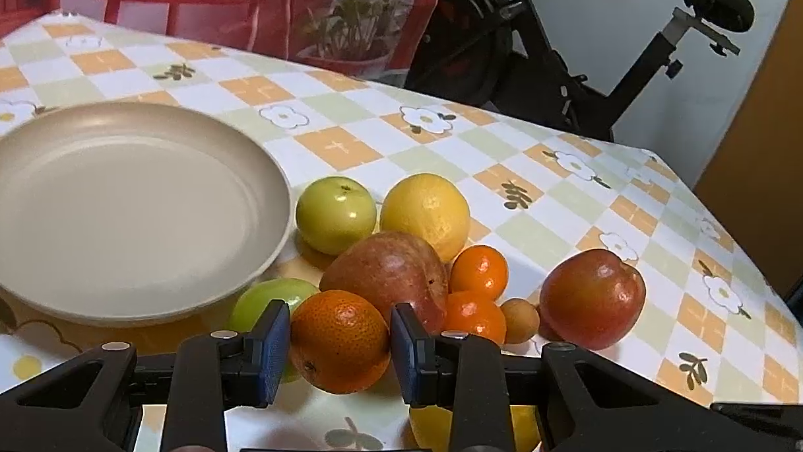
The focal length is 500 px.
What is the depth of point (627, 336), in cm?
29.8
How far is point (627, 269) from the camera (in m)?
0.265
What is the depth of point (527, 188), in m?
0.433
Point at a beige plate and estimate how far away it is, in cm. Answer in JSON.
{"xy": [18, 252], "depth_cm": 22.1}
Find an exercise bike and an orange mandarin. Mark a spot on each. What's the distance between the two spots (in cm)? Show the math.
Exercise bike: pixel (523, 12), depth ≈ 126.4 cm
Orange mandarin: pixel (341, 341), depth ≈ 14.9 cm
Offset in the image plane ≈ 77.7 cm
Depth offset = 126.4 − 14.9 = 111.5 cm
Total distance = √(offset in the image plane² + depth offset²) = √(77.7² + 111.5²) = 135.9 cm
